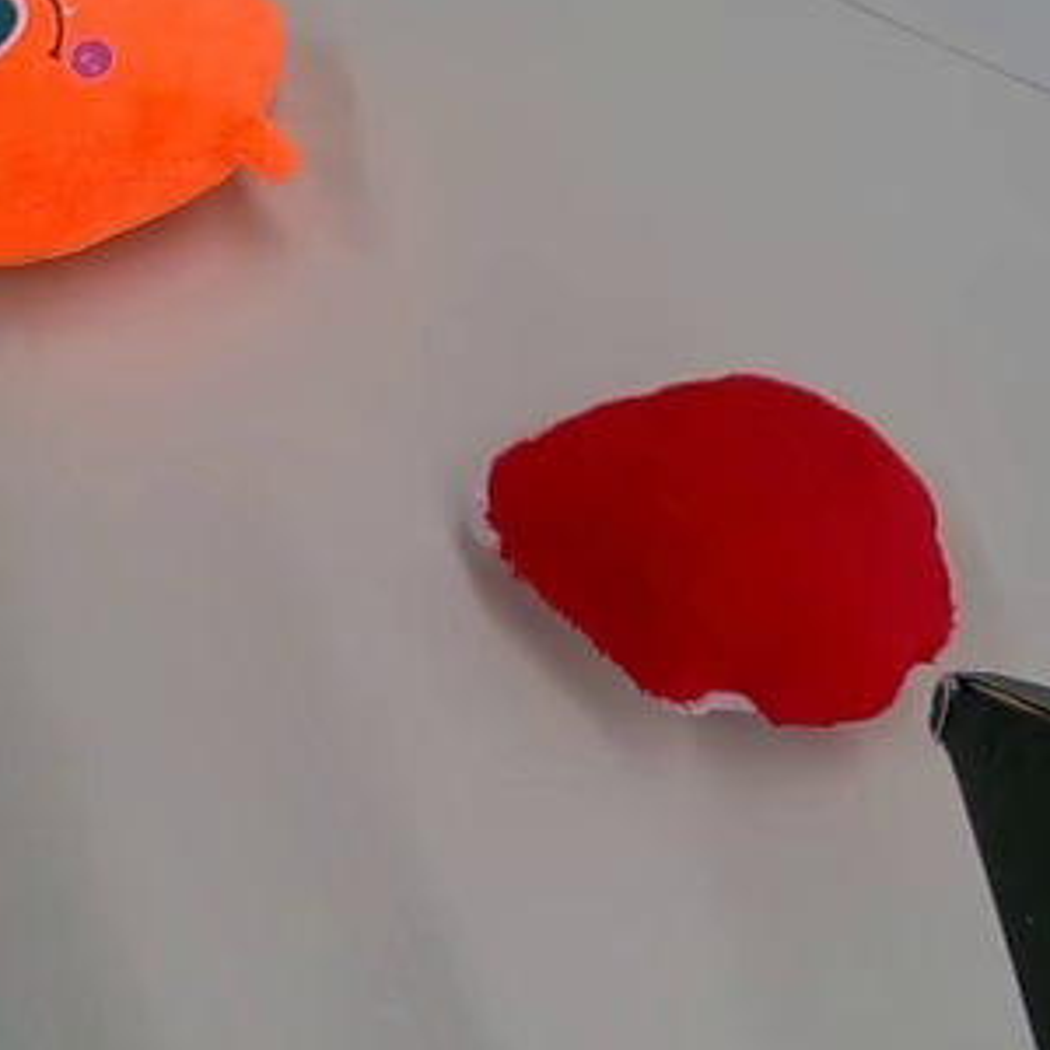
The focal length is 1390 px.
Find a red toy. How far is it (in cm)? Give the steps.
Pixel: (729, 544)
Opposite edges: (587, 409), (905, 689)
Size in the image = √((905 - 587)² + (689 - 409)²) = 424 px
True size ≈ 6.9 cm
Distance = focal length × true size / size in the image = 1390 × 6.9 / 424 = 22.6 cm
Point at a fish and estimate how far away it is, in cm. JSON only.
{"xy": [33, 82], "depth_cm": 25.9}
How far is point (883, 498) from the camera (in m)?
0.228
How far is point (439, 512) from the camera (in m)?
0.274
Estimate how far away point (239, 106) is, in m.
0.276
